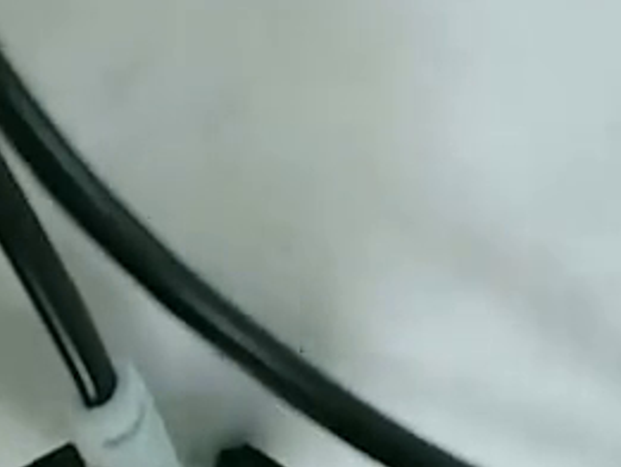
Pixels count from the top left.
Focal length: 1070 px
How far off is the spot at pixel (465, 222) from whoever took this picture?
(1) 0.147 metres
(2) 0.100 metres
2
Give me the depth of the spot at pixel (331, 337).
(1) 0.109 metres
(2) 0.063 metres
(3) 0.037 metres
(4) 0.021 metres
1
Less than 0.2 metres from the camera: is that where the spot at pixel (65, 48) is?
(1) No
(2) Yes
2
